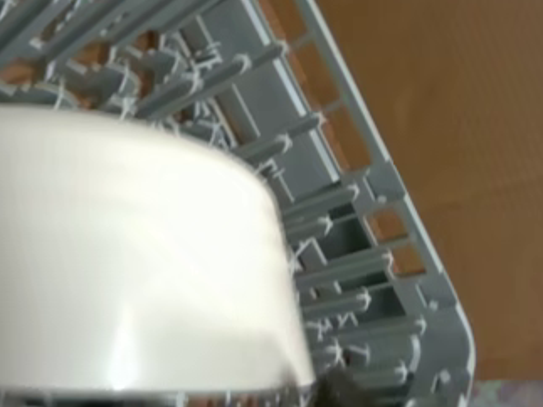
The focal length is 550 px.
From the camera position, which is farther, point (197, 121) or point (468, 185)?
point (468, 185)

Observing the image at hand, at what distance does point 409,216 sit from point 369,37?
0.20 meters

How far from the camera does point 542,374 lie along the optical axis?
0.58 m

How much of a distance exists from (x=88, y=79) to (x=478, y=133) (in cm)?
36.3

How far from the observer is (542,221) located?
1.708 ft

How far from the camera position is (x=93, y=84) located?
294 mm

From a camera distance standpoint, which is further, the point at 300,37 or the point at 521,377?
the point at 521,377

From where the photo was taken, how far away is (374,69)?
52.7 cm

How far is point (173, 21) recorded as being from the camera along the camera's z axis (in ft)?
1.21

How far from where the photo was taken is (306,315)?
36.3cm

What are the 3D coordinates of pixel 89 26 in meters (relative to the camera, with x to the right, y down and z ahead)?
(-0.089, -0.087, 0.259)

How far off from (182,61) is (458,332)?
0.28 metres

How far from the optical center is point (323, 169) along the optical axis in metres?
0.41

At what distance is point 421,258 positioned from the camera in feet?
1.34

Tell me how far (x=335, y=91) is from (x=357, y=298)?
156mm

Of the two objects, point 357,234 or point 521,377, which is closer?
point 357,234

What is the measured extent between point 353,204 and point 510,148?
0.19 metres

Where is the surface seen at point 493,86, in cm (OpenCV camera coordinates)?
(19.3, -10.3, 49.2)

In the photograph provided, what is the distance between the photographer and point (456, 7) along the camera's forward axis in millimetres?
480

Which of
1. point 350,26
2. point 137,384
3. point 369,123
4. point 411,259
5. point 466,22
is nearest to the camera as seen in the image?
point 137,384

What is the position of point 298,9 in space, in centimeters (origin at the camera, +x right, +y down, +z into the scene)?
(1.8, -13.4, 37.6)

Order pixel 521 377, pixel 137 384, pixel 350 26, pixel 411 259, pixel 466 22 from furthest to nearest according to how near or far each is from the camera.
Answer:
pixel 521 377, pixel 350 26, pixel 466 22, pixel 411 259, pixel 137 384

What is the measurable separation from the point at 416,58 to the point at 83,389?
48.6 centimetres
